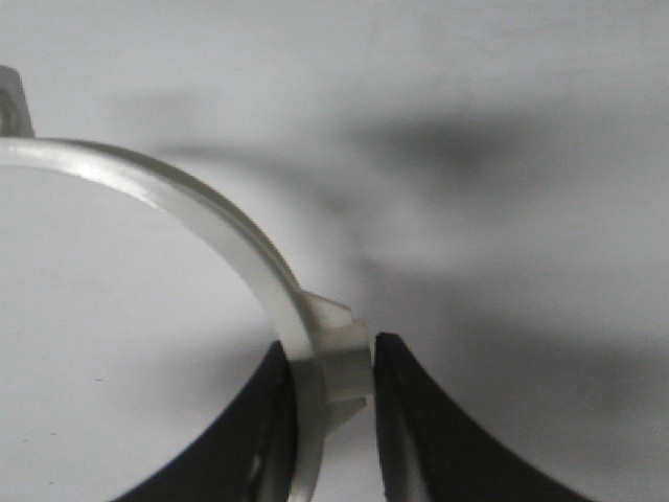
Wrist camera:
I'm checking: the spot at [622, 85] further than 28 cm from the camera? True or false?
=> false
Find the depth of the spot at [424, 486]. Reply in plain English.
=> Roughly 6.5 cm.
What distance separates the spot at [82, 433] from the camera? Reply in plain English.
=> Looks like 17.1 cm.
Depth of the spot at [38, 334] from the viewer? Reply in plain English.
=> Somewhere near 16.8 cm.
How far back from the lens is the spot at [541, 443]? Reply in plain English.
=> Looks like 17.2 cm.
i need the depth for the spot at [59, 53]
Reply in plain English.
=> Roughly 16.5 cm from the viewpoint.
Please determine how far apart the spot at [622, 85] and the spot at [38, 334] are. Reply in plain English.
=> ~20.1 cm
